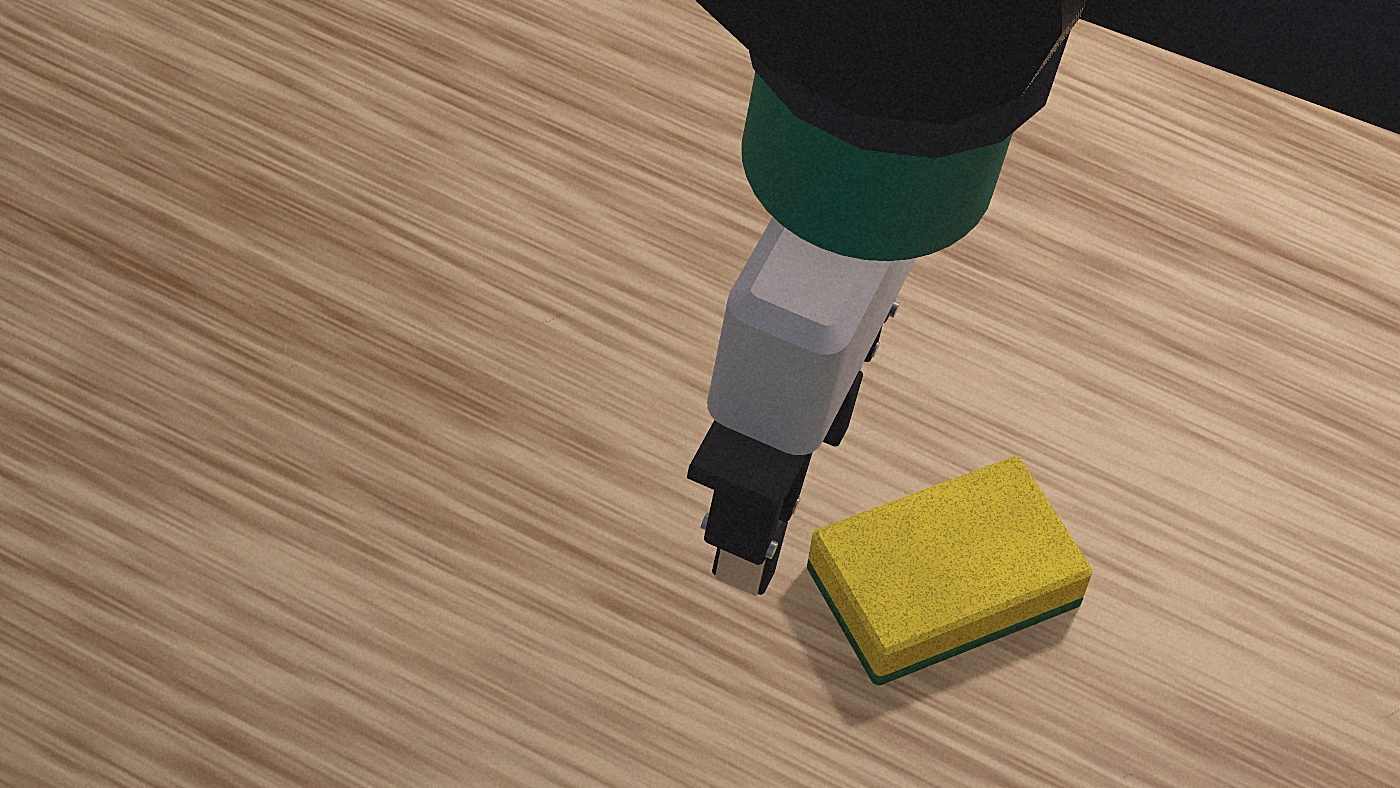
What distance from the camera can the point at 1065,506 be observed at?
0.984 meters

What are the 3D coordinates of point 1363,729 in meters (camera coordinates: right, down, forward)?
(0.249, 0.126, 0.933)

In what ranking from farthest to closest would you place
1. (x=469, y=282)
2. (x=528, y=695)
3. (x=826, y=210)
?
(x=469, y=282) → (x=528, y=695) → (x=826, y=210)

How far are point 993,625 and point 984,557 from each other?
0.085ft

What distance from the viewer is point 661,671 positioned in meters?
0.930

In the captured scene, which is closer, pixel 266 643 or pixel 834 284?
pixel 834 284

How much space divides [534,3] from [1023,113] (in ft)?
2.099

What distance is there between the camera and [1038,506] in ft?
3.125

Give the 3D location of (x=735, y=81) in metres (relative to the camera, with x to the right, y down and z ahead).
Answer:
(0.016, -0.139, 1.109)

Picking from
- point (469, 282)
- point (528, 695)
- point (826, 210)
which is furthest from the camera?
point (469, 282)

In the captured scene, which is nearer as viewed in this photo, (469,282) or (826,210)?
(826,210)

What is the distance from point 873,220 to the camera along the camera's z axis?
53.8 centimetres

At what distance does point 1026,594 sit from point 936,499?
0.052 metres

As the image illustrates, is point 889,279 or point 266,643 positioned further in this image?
point 266,643

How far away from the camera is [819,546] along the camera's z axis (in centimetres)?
93.8

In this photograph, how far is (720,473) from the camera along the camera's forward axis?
0.575 m

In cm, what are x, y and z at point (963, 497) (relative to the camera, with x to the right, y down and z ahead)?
(10.1, 4.0, 95.3)

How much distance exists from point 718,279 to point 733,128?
86 mm

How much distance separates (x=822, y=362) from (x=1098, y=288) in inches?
20.74

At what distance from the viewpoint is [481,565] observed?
952 mm

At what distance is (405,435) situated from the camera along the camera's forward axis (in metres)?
0.986

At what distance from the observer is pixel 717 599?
950 millimetres

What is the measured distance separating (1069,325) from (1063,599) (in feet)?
0.471
